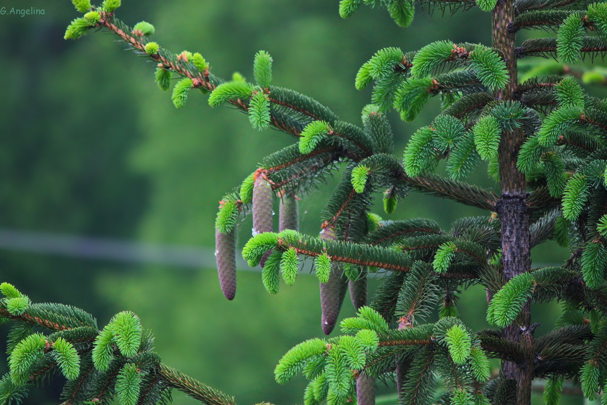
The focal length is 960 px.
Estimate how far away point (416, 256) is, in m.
1.18
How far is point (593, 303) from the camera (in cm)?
115.9
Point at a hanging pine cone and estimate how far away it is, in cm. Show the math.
Position in the image: (332, 290)
Edges: (330, 332), (333, 228)
Span in pixels = sqrt((333 - 330)**2 + (332 - 228)**2) = 104 px
Actual span ~ 12.7 cm
Depth = focal length * actual span / span in pixels = 960 * 12.7 / 104 = 117.2 cm
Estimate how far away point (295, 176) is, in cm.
120.6
